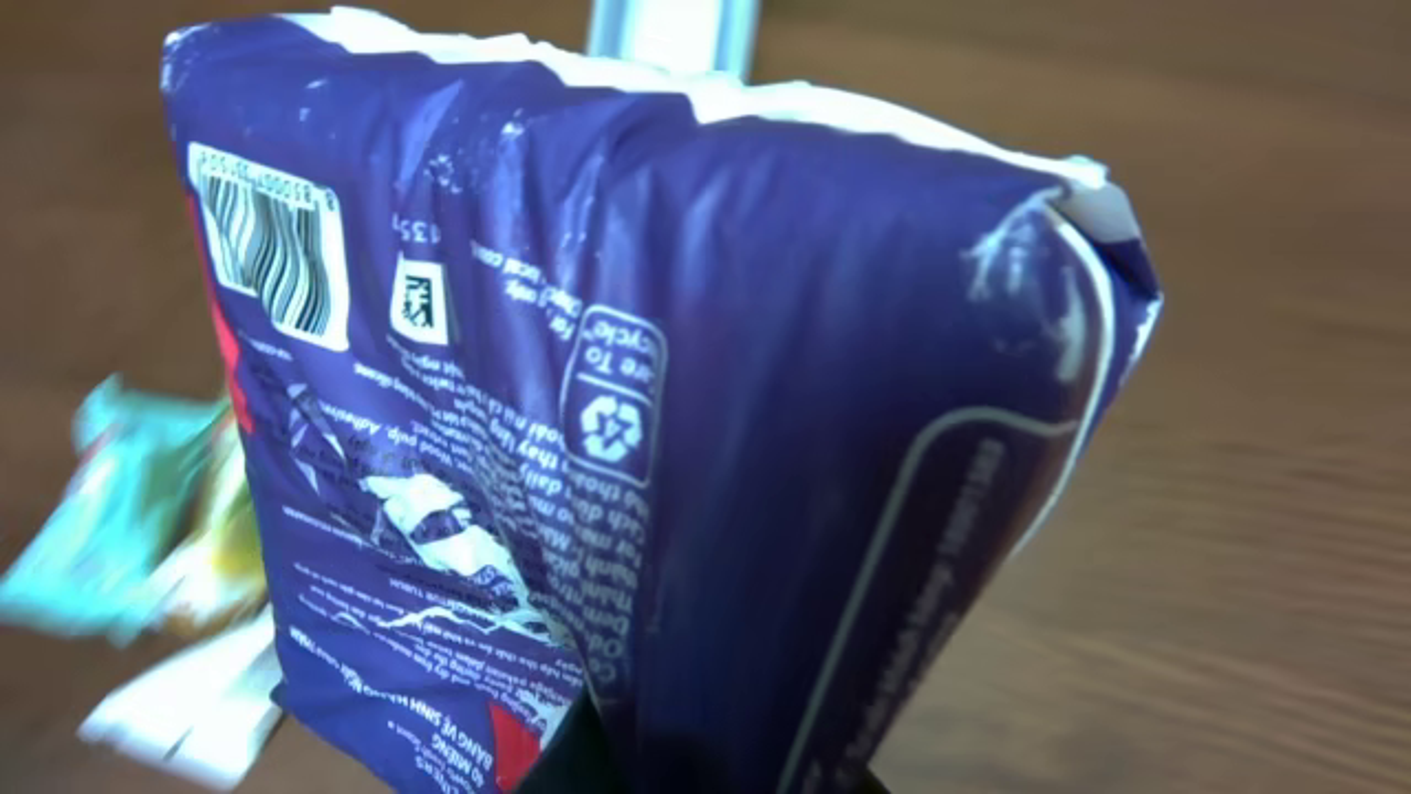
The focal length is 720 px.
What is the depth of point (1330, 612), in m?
0.35
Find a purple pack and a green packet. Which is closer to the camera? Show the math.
Purple pack: at (684, 340), depth ≈ 6.6 cm
Green packet: at (76, 592), depth ≈ 36.4 cm
Compare the depths: 6.6 < 36.4
Answer: purple pack
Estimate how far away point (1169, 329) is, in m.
0.40
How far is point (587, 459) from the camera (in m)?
0.07
